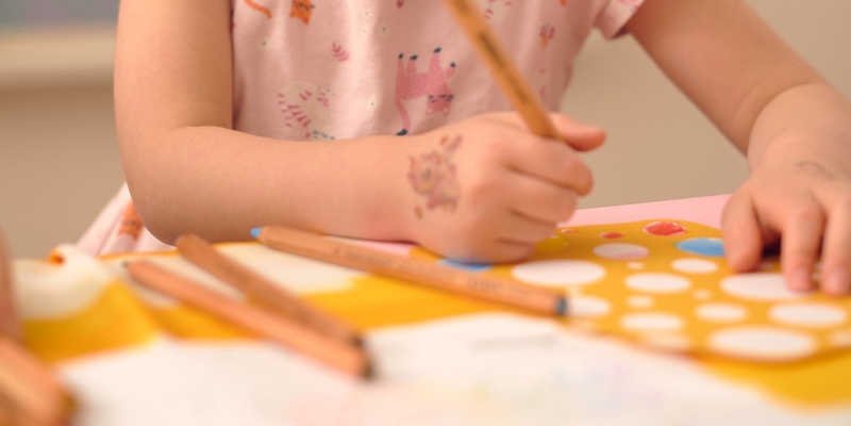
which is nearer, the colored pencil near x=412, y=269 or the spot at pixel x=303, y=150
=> colored pencil near x=412, y=269
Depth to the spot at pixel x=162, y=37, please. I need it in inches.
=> 34
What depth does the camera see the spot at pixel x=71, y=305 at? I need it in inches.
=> 24
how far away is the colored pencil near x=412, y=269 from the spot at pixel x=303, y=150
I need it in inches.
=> 7
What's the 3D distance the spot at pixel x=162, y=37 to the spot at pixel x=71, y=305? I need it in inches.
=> 12
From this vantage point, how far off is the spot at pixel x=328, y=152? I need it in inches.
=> 30
